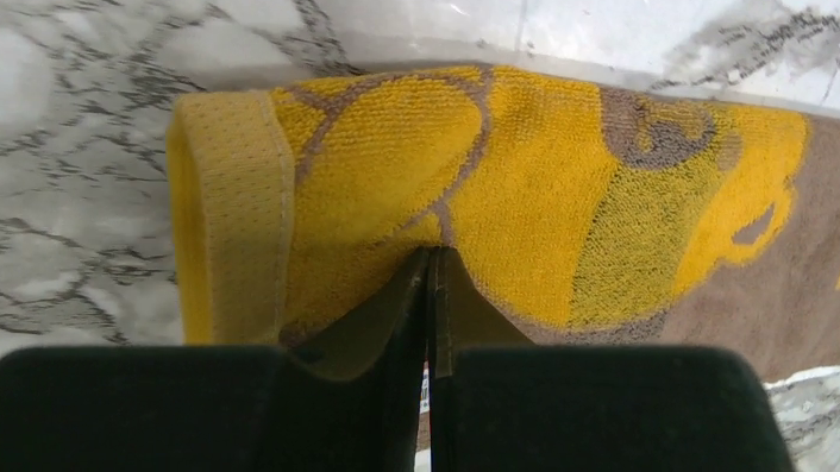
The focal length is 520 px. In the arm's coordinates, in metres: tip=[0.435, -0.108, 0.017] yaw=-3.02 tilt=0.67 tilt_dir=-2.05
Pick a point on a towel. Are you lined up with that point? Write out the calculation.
Towel: at (652, 219)
Where the gripper would land if lowered straight down: (427, 253)
Gap right in the image ≈ 0.081 m
Gap up in the image ≈ -0.001 m
Image right, in the arm's axes = (cos(yaw), sin(yaw)) = (cos(-3.02), sin(-3.02)) = (-0.993, -0.121)
Image up, in the arm's axes = (-sin(yaw), cos(yaw)) = (0.121, -0.993)
Move = gap right × image right + gap up × image up = 0.081 × (-0.993, -0.121) + (-0.001) × (0.121, -0.993) = (-0.081, -0.009) m
Target = tip + move = (0.435, -0.108) + (-0.081, -0.009) = (0.354, -0.117) m
Length of the move = √((-0.081)² + (-0.009)²) = 0.081 m
Lined up (within 0.02 m)? 0.081 ≥ 0.02, so no
